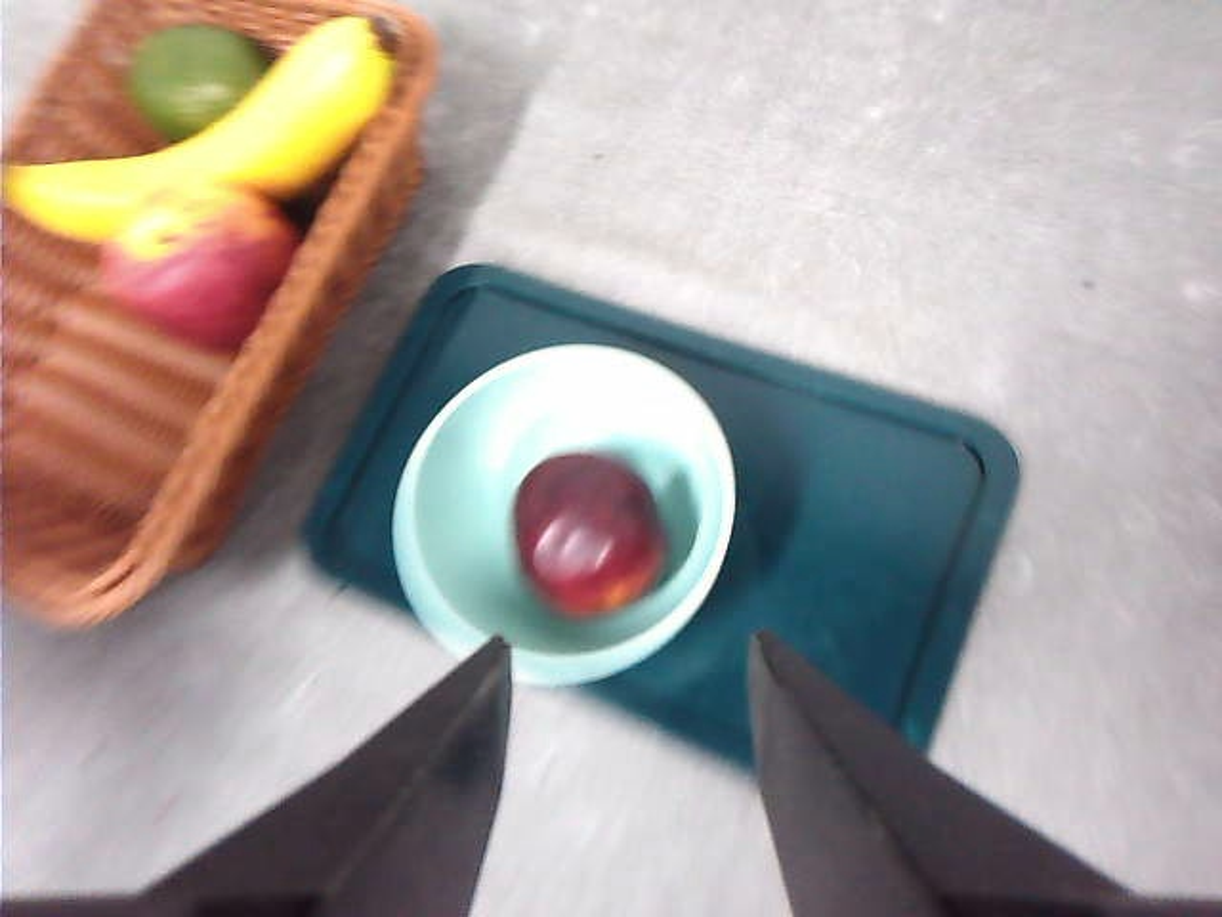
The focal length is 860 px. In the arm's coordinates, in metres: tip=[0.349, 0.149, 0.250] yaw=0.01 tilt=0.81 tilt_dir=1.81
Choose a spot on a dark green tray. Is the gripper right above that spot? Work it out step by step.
Dark green tray: at (875, 495)
Going straight down, the gripper lands at: (762, 768)
Gap right in the image ~ 0.050 m
Gap up in the image ~ 0.100 m
Image right, in the arm's axes = (cos(yaw), sin(yaw)) = (cos(0.01), sin(0.01)) = (1.000, 0.010)
Image up, in the arm's axes = (-sin(yaw), cos(yaw)) = (-0.010, 1.000)
Move = gap right * image right + gap up * image up = 0.050 * (1.000, 0.010) + 0.100 * (-0.010, 1.000) = (0.049, 0.101) m
New position = tip + move = (0.349, 0.149) + (0.049, 0.101) = (0.398, 0.250) m
Length of the move = sqrt(0.049**2 + 0.101**2) = 0.112 m
Lined up (within 0.02 m)? 0.112 >= 0.02, so no
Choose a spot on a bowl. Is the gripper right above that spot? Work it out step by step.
Bowl: at (575, 396)
Going straight down, the gripper lands at: (762, 768)
Gap right in the image ~ -0.062 m
Gap up in the image ~ 0.135 m
Image right, in the arm's axes = (cos(yaw), sin(yaw)) = (cos(0.01), sin(0.01)) = (1.000, 0.010)
Image up, in the arm's axes = (-sin(yaw), cos(yaw)) = (-0.010, 1.000)
Move = gap right * image right + gap up * image up = -0.062 * (1.000, 0.010) + 0.135 * (-0.010, 1.000) = (-0.063, 0.134) m
New position = tip + move = (0.349, 0.149) + (-0.063, 0.134) = (0.286, 0.283) m
Length of the move = sqrt((-0.063)**2 + 0.134**2) = 0.148 m
Lined up (within 0.02 m)? 0.148 >= 0.02, so no
